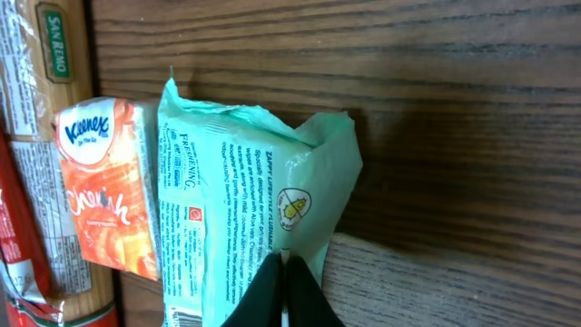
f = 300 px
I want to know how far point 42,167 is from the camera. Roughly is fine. 14 cm
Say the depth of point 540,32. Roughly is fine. 8 cm
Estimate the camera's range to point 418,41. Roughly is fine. 9 cm
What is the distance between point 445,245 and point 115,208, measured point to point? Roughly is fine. 13 cm
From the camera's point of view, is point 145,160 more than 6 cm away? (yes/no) Yes
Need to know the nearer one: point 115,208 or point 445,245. Point 445,245
